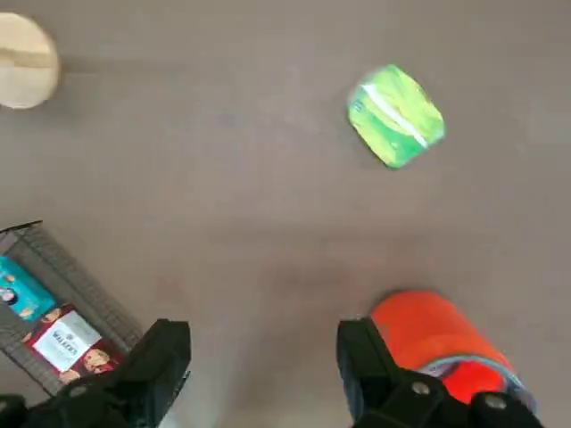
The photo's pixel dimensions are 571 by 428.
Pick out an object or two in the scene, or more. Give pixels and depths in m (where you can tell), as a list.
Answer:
- worktop (223,177): 0.594 m
- orange bin (437,343): 0.438 m
- green tissue pack (394,116): 0.515 m
- wire basket rack (53,303)

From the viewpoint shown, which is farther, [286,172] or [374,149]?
[286,172]

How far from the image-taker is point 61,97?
0.585 meters

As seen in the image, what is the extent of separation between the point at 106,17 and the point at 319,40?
351 mm

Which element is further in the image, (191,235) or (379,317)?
(191,235)

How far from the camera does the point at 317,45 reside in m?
0.551

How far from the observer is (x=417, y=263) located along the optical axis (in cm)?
60.2

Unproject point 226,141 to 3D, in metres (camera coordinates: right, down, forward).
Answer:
(-0.105, -0.129, 0.584)

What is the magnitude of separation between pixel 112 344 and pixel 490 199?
72.0 centimetres

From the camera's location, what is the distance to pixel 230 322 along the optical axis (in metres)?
0.638

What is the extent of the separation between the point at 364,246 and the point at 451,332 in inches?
7.80

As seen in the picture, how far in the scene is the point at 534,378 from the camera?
2.049ft

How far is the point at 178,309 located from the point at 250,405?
23.3 cm

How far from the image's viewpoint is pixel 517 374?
24.62 inches

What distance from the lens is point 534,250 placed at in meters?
0.587

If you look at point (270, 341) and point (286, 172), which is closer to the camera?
point (286, 172)

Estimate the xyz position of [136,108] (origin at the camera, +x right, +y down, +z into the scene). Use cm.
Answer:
(-25.6, -18.6, 58.2)

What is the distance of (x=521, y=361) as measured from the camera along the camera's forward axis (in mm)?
621
